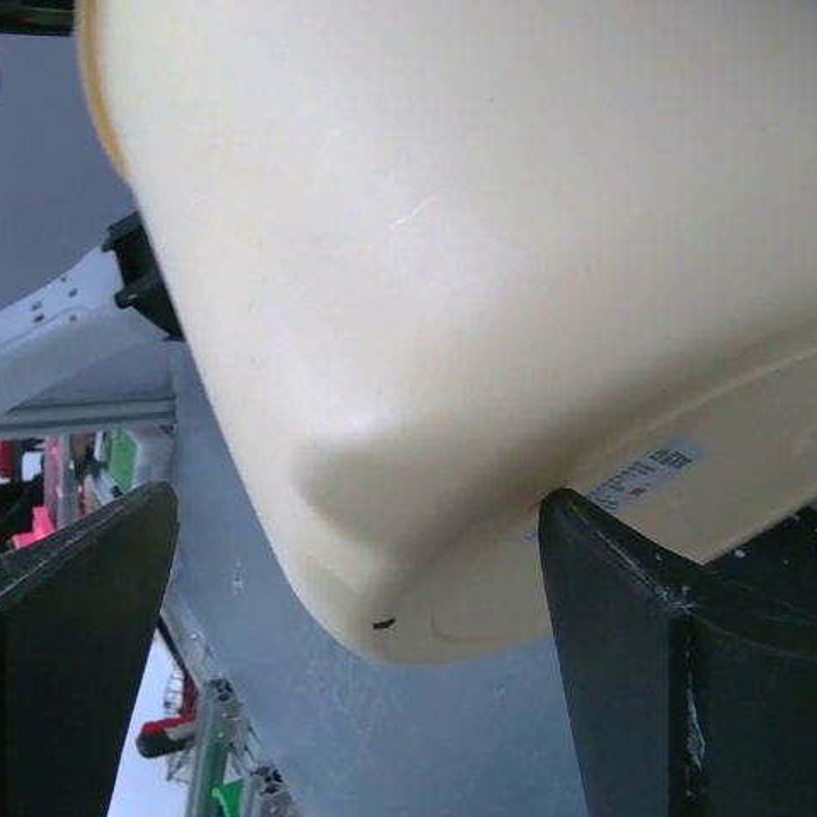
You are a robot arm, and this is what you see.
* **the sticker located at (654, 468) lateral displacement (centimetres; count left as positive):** -6.4
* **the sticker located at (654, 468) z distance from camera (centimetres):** 15.9
